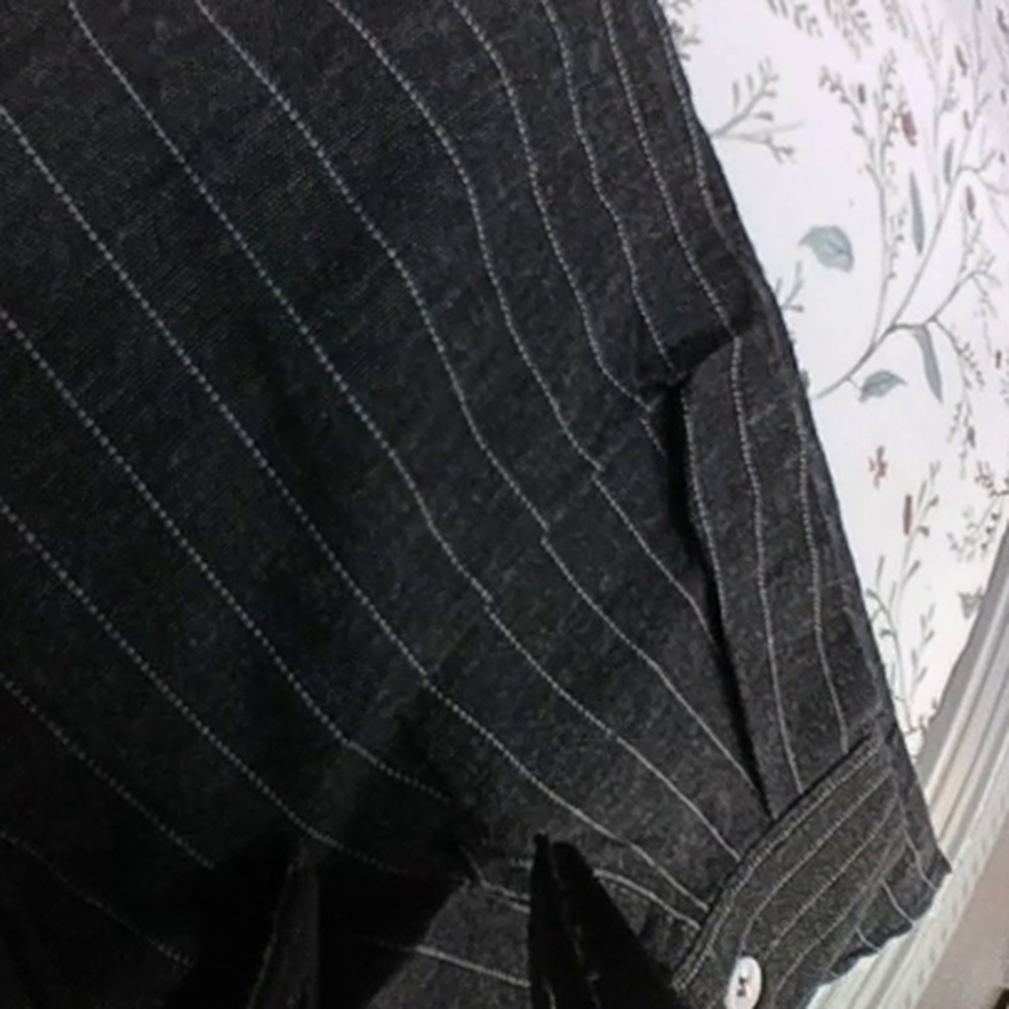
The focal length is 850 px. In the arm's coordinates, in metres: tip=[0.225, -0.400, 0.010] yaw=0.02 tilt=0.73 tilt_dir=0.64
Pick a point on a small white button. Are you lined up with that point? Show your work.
Small white button: pixel (744, 987)
Spot straight below the gripper: (400, 861)
Gap right in the image ≈ 0.099 m
Gap up in the image ≈ -0.079 m
Image right, in the arm's axes = (cos(yaw), sin(yaw)) = (cos(0.02), sin(0.02)) = (1.000, 0.020)
Image up, in the arm's axes = (-sin(yaw), cos(yaw)) = (-0.020, 1.000)
Move = gap right * image right + gap up * image up = 0.099 * (1.000, 0.020) + (-0.079) * (-0.020, 1.000) = (0.101, -0.077) m
Target = tip + move = (0.225, -0.400) + (0.101, -0.077) = (0.326, -0.477) m
Distance to move = sqrt(0.101^2 + (-0.077)^2) = 0.127 m
Lined up (within 0.02 m)? 0.127 >= 0.02, so no
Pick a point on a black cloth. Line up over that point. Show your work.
Black cloth: pixel (221, 412)
Spot straight below the gripper: (400, 861)
Gap right in the image ≈ -0.022 m
Gap up in the image ≈ 0.056 m
Image right, in the arm's axes = (cos(yaw), sin(yaw)) = (cos(0.02), sin(0.02)) = (1.000, 0.020)
Image up, in the arm's axes = (-sin(yaw), cos(yaw)) = (-0.020, 1.000)
Move = gap right * image right + gap up * image up = -0.022 * (1.000, 0.020) + 0.056 * (-0.020, 1.000) = (-0.023, 0.056) m
Target = tip + move = (0.225, -0.400) + (-0.023, 0.056) = (0.202, -0.344) m
Distance to move = sqrt((-0.023)^2 + 0.056^2) = 0.061 m
Already lined up (within 0.02 m)? 0.061 >= 0.02, so no
